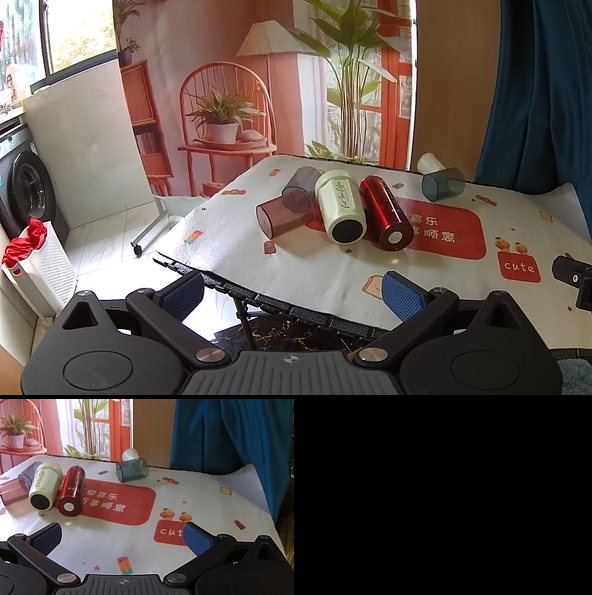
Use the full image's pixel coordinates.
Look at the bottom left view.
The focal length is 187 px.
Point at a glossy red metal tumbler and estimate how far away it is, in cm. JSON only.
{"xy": [71, 494], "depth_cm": 44.2}
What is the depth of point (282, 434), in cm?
34.5
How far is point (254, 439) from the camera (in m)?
0.406
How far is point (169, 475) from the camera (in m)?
0.643
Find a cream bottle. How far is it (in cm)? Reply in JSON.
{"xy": [44, 487], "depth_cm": 45.1}
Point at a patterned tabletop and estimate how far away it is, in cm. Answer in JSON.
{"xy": [143, 549], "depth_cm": 35.8}
